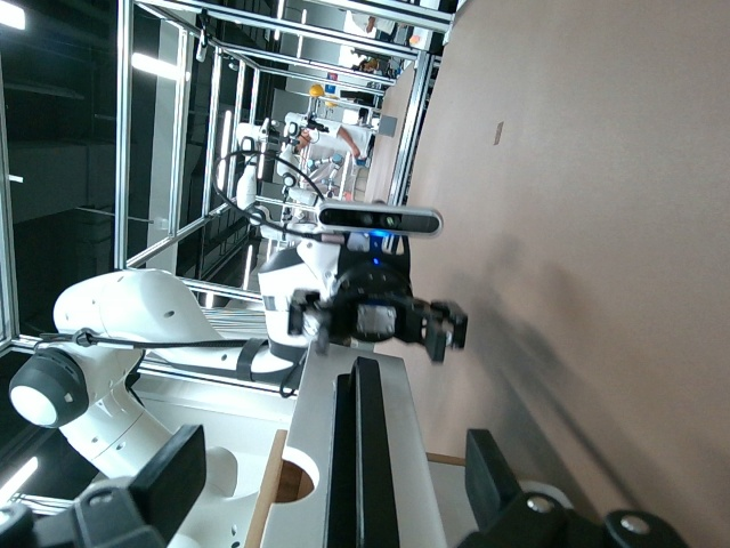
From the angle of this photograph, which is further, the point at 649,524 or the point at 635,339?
the point at 635,339

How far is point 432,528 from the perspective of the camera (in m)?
0.17

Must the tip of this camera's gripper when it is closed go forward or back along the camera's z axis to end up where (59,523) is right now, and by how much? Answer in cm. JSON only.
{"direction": "back", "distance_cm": 6.2}

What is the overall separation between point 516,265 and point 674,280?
21.8cm

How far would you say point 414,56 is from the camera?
1.77 meters

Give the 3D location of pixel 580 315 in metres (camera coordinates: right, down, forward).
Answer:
(0.159, 0.030, 0.328)

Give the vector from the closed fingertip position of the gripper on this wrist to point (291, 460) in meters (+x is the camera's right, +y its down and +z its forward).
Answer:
(-0.028, 0.035, 0.061)

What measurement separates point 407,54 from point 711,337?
5.946 ft

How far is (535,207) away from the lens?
44.1cm

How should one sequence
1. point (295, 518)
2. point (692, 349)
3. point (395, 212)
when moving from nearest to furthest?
point (295, 518), point (692, 349), point (395, 212)

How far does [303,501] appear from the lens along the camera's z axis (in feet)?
0.63

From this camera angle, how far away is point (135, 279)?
0.58 meters

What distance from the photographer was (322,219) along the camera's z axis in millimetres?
371

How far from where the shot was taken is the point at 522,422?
38.4 centimetres

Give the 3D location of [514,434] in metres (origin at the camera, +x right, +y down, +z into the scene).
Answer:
(0.132, 0.142, 0.394)

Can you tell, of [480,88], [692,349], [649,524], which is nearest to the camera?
[649,524]

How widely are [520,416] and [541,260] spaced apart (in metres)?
0.14

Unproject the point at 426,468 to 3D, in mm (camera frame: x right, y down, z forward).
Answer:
(27, 91, 207)

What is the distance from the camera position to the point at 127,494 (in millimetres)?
109

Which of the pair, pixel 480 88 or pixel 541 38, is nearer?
pixel 541 38

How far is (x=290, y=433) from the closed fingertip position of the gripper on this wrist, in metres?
0.08

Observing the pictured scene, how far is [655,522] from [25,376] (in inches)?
26.56

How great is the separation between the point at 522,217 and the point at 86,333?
55.6 cm

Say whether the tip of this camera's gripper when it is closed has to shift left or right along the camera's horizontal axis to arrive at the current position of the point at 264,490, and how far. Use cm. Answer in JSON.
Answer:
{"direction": "left", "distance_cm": 6.7}

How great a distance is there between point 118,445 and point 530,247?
0.66 m

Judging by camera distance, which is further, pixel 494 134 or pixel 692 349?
pixel 494 134

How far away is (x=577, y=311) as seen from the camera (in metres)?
0.33
